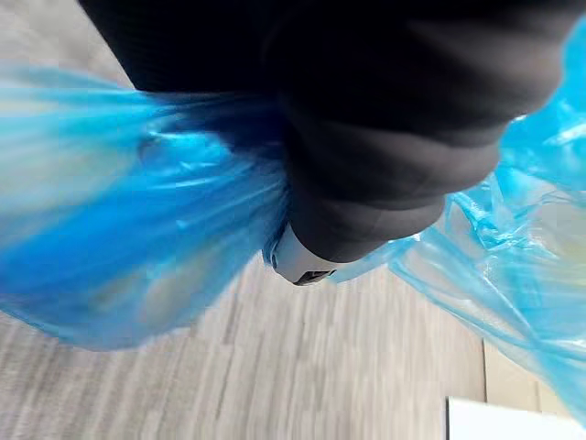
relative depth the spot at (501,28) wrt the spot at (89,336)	-8.7 cm
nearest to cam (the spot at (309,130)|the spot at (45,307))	the spot at (309,130)
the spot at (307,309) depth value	97.7 cm
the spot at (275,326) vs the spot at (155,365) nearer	the spot at (155,365)
